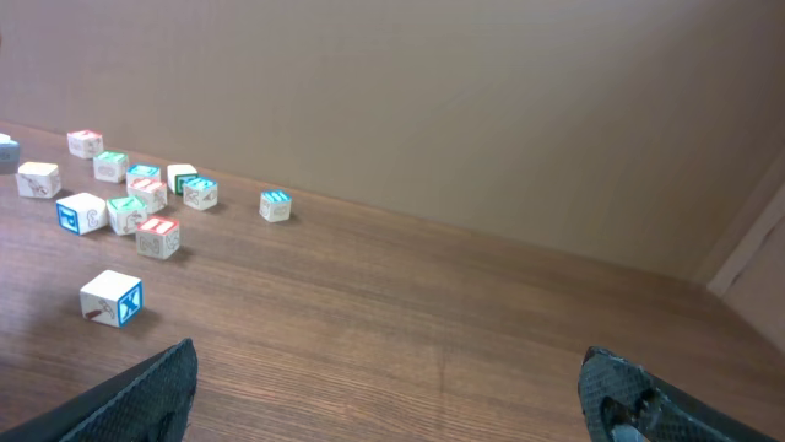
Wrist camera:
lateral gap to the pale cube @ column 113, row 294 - 21.4 cm to the left
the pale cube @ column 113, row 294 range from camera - 30.4 cm
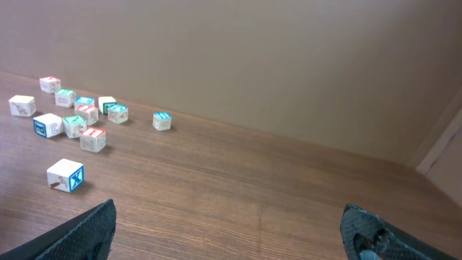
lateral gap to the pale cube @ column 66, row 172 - 21.4 cm to the left
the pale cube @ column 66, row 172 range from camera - 30.4 cm
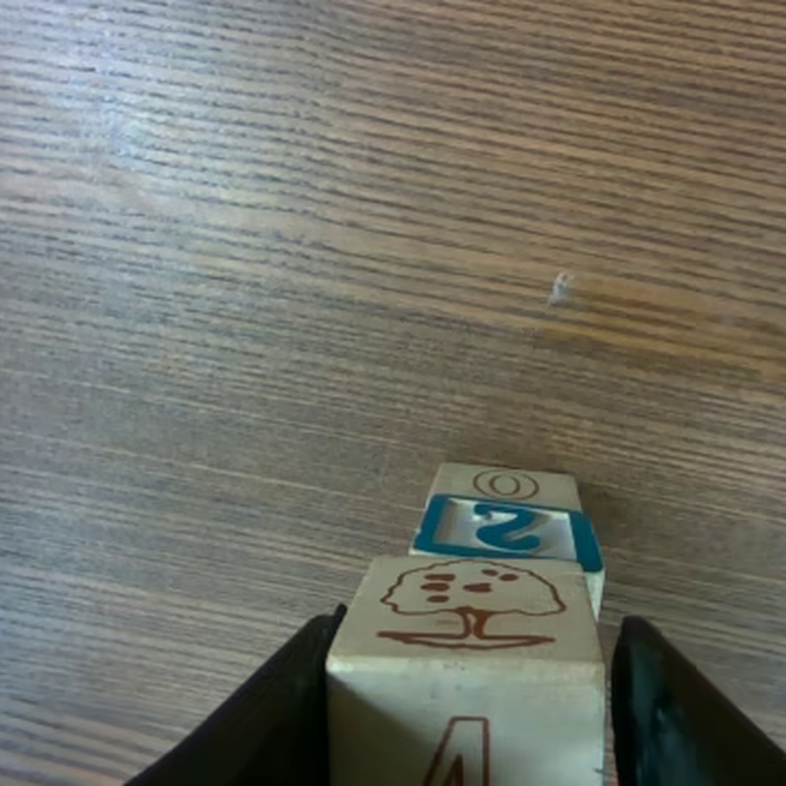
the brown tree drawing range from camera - 9.3 cm
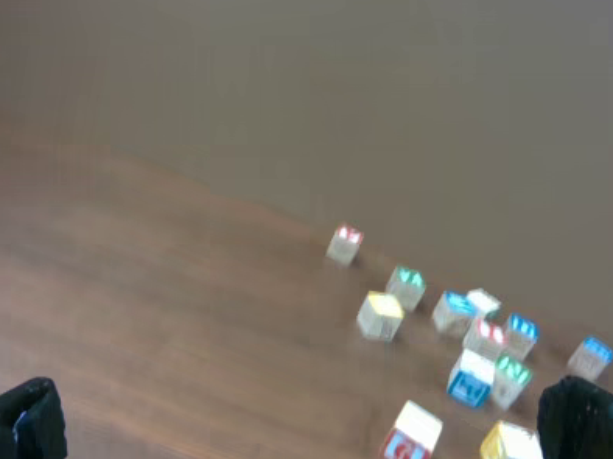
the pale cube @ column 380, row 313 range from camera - 46.3 cm
